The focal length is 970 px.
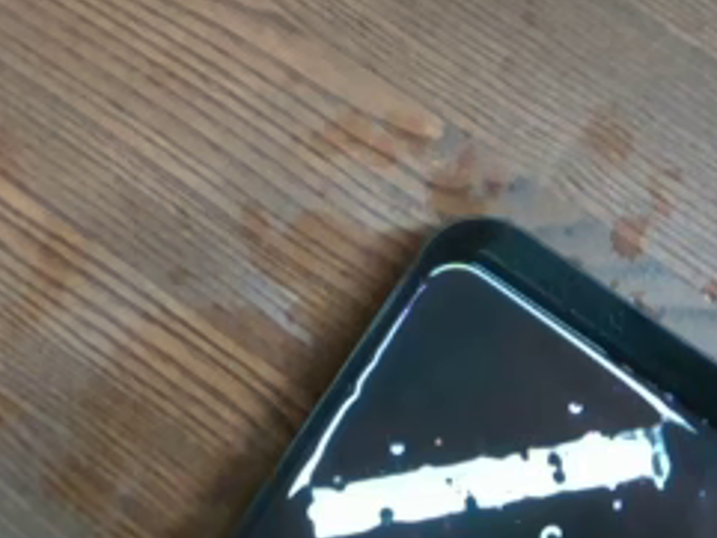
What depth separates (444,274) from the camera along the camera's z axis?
1.256 feet

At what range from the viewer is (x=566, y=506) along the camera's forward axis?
37.6 centimetres

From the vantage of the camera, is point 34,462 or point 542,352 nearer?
point 34,462

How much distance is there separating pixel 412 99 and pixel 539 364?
117 mm

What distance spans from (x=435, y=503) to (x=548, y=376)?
0.065m

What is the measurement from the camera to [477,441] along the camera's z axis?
0.375 metres

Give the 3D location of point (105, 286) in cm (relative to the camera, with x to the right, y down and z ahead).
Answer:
(-9.9, 0.7, 36.9)

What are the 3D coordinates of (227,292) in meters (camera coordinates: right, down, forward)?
(-0.052, 0.009, 0.375)

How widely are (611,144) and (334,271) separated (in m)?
0.125

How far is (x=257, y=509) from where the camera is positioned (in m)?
0.357

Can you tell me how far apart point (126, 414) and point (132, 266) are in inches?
2.27

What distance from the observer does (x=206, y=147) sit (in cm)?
38.4

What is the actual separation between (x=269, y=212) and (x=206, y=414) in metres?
0.083

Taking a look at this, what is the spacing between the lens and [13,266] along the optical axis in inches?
14.37

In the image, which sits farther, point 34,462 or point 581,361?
point 581,361

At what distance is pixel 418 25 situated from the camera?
405 mm

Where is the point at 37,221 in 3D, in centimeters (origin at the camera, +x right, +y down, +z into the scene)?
(-12.7, -1.9, 36.9)

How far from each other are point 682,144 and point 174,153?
0.207 meters

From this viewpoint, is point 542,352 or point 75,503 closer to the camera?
point 75,503

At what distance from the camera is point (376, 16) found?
0.403 meters

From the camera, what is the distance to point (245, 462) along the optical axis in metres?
0.365
